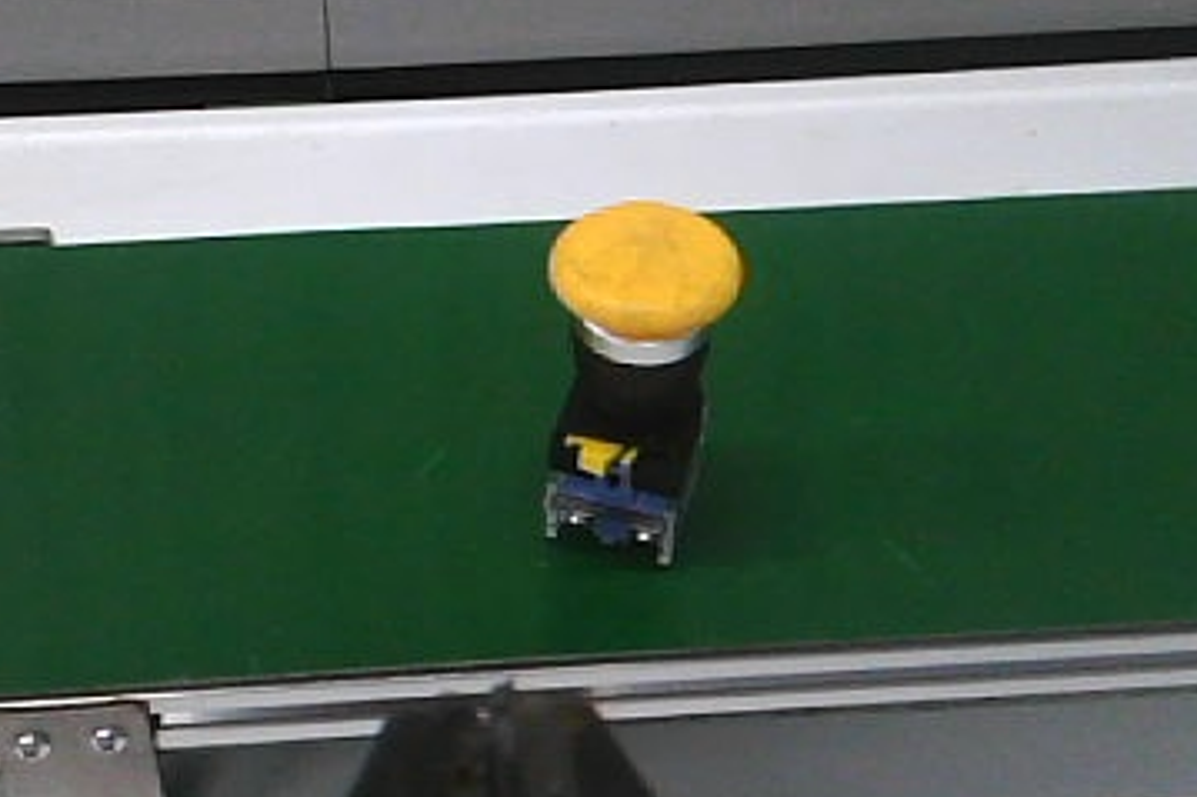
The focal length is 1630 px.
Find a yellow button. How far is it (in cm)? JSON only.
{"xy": [651, 271], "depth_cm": 32.5}
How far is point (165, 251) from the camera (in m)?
0.440
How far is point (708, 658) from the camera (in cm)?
34.7
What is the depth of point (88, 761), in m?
0.348
